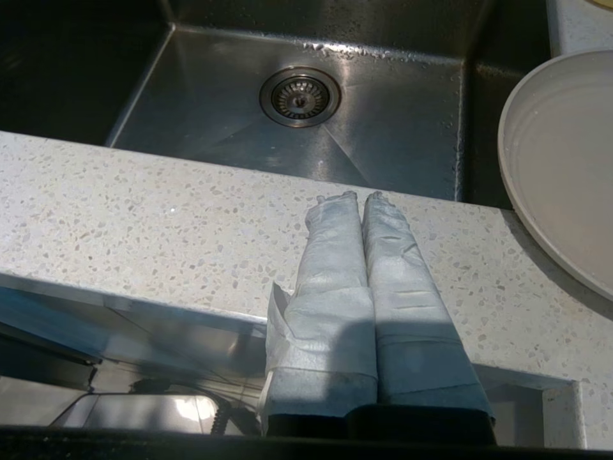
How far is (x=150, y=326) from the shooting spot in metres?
0.30

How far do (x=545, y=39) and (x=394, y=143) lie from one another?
0.22 meters

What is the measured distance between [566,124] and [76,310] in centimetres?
36.6

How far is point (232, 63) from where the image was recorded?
2.031ft

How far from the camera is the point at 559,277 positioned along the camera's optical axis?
9.16 inches

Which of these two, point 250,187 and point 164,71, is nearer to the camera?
point 250,187

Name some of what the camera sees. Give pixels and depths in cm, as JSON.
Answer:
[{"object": "drain strainer", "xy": [299, 98], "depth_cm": 58.2}]

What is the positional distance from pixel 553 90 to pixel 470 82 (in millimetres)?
315

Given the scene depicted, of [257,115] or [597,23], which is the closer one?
[597,23]

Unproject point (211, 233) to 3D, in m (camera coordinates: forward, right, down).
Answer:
(0.255, -0.059, 0.002)

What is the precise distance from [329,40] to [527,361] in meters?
0.55

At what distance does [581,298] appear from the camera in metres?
0.23

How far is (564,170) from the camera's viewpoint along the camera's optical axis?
0.25 meters

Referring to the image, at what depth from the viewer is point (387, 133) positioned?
543mm

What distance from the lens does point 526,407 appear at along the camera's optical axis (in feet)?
0.78

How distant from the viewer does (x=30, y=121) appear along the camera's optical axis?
1.475ft

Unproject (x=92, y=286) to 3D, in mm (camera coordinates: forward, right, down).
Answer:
(243, -125, 33)

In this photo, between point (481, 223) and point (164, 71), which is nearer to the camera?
point (481, 223)
